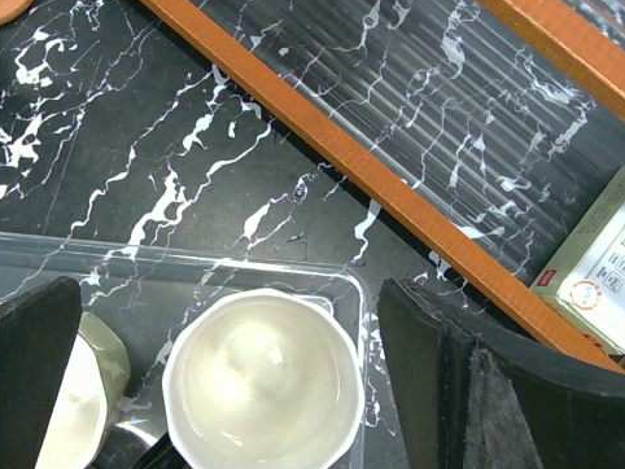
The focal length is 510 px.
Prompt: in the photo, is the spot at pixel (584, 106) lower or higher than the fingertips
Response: Higher.

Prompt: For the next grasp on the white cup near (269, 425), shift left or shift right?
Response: Right.

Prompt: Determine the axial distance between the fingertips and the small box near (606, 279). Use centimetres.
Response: Approximately 8.2 cm.

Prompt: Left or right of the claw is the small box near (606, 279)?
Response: Right.

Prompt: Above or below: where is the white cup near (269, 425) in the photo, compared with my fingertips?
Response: Below.

